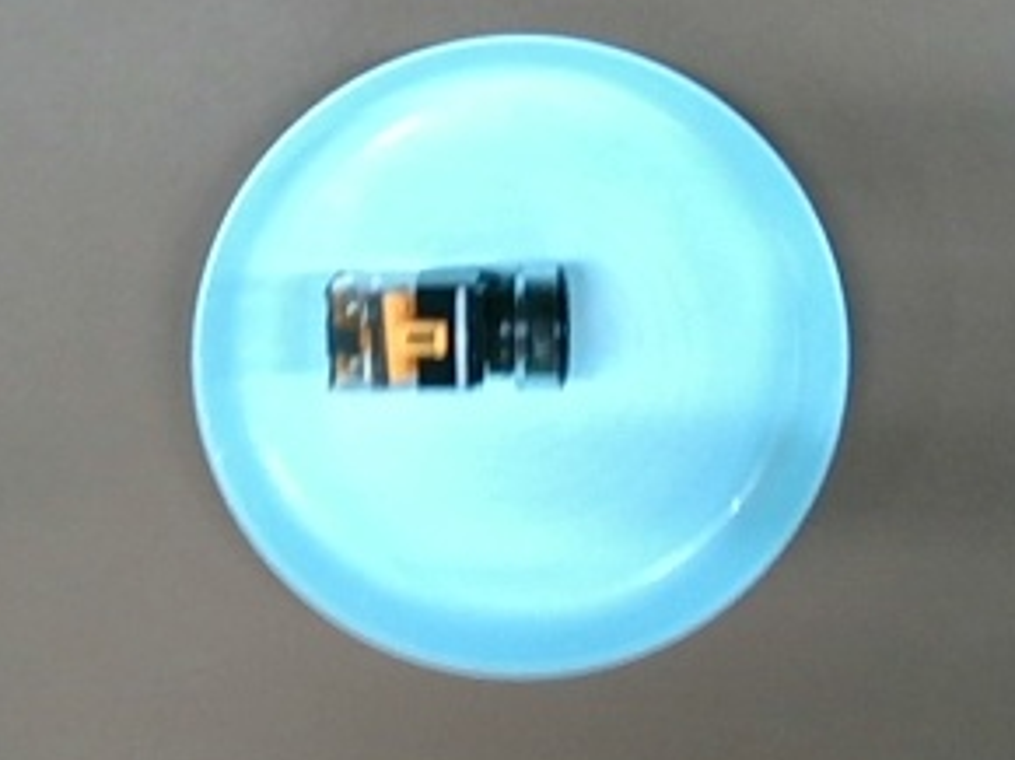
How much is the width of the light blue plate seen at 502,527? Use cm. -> Best guess: 18.6 centimetres.
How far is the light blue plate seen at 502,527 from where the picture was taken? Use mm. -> It's about 410 millimetres away.
